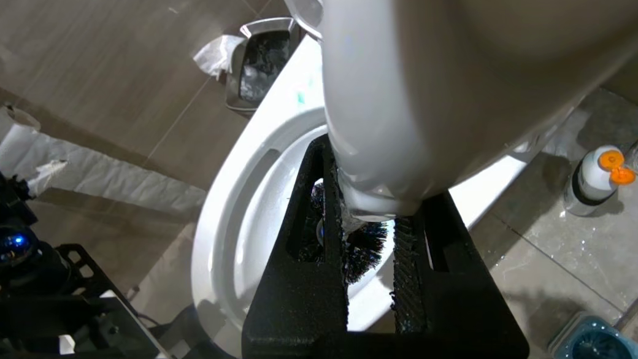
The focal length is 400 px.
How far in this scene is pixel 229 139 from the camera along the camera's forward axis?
3.713 feet

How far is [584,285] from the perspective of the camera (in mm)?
770

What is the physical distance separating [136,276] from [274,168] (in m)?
0.77

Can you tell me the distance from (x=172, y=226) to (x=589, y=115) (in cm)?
112.0

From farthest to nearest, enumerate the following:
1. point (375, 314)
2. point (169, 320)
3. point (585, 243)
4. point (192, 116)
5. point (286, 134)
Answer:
point (169, 320), point (192, 116), point (585, 243), point (286, 134), point (375, 314)

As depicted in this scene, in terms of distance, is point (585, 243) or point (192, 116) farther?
point (192, 116)

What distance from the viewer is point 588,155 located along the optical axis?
626 millimetres

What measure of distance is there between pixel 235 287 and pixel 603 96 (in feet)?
2.80

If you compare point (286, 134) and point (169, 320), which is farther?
point (169, 320)

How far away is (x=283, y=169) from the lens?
0.72 m

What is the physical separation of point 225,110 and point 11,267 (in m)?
0.58

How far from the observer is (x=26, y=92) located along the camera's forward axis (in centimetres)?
71.7

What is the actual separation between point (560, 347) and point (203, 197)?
2.657ft

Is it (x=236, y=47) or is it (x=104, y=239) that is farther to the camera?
(x=104, y=239)

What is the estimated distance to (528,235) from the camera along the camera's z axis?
2.752ft

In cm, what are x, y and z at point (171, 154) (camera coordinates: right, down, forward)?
(-37.9, -6.6, 102.6)

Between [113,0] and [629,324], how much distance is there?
1088mm

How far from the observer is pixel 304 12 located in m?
0.57

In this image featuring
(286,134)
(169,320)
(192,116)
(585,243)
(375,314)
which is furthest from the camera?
(169,320)

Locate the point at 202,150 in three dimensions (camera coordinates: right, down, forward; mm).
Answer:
(-317, -82, 1088)

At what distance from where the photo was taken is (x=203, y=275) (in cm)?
65.0

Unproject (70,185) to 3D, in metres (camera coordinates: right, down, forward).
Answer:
(-0.479, 0.010, 0.769)

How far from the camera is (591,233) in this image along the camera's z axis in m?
0.79
